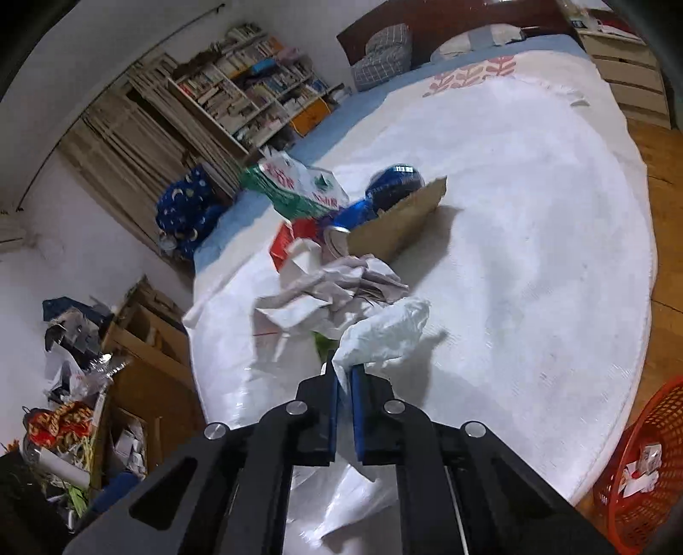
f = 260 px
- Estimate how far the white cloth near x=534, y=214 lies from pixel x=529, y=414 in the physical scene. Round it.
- 0.14 m
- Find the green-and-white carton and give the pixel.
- x=295, y=188
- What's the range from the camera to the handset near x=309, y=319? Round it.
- This photo doesn't show any handset.
